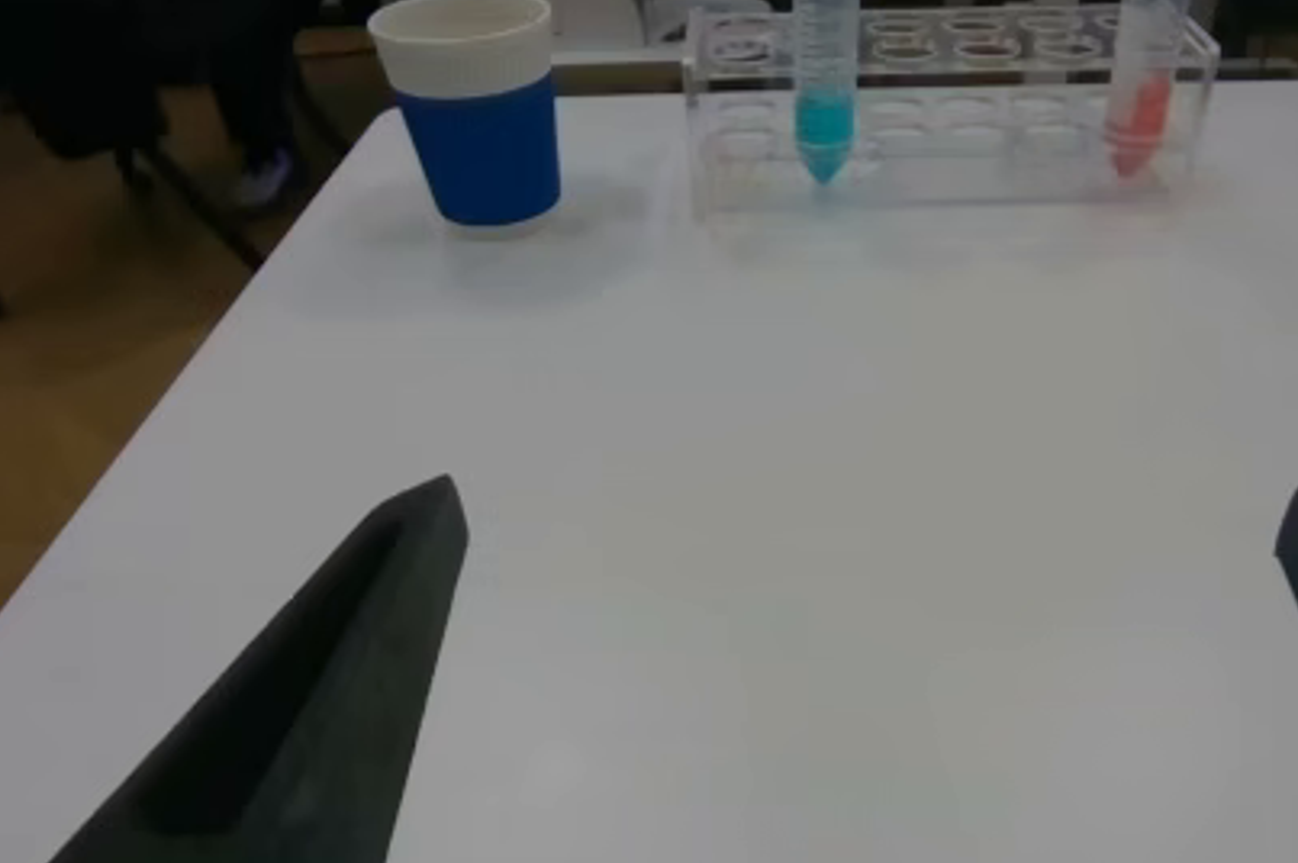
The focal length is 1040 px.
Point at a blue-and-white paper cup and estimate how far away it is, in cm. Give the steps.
Pixel: (462, 43)
Edge pixels: (402, 115), (550, 106)
Apparent span = sqrt((550 - 402)^2 + (115 - 106)^2) = 148 px
Real span ≈ 6.3 cm
Depth = focal length * real span / apparent span = 1040 * 6.3 / 148 = 44.3 cm
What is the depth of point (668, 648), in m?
0.299
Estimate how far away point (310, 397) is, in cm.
39.6
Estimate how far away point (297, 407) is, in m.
0.391
